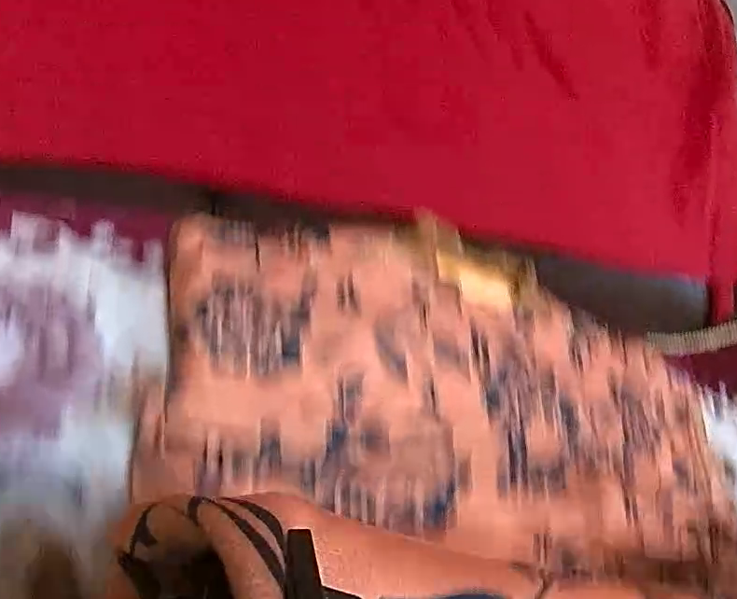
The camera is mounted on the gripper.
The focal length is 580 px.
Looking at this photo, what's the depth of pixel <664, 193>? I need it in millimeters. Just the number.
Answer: 631
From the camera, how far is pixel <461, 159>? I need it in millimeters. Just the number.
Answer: 526
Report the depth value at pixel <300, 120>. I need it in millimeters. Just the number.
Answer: 468
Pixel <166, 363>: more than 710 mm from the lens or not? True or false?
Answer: false
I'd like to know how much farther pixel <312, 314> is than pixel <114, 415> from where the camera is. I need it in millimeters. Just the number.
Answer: 72
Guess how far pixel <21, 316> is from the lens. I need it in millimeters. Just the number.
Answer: 281
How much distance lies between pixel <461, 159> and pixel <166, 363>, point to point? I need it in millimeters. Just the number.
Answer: 344
